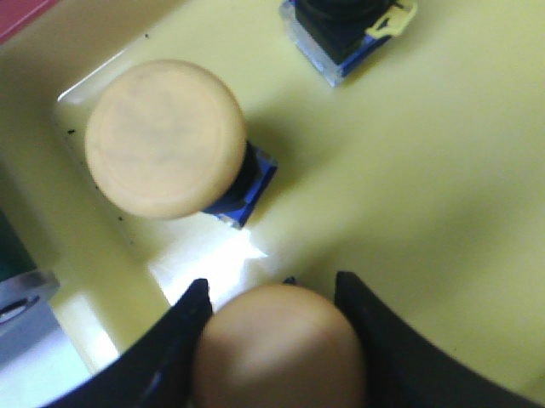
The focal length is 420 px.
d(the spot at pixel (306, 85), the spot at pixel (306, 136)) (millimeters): 21
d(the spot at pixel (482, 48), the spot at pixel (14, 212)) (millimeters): 184
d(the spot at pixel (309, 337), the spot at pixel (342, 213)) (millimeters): 86
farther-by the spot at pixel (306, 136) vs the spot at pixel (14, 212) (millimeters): 27
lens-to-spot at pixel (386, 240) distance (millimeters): 164
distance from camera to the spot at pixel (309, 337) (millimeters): 86
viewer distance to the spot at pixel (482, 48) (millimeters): 168
